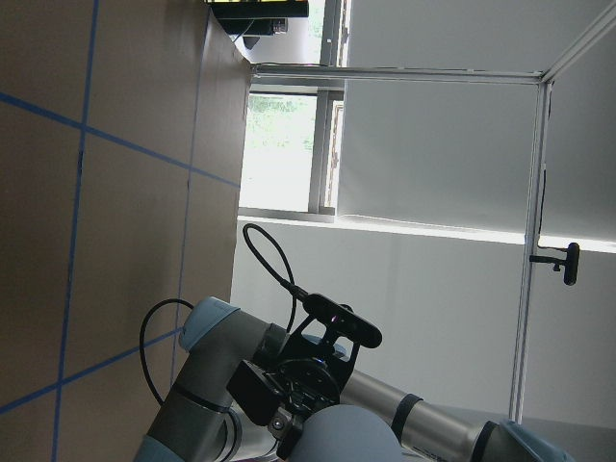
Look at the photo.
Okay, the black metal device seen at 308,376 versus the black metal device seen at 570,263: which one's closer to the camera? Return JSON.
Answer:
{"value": "black metal device seen at 308,376"}
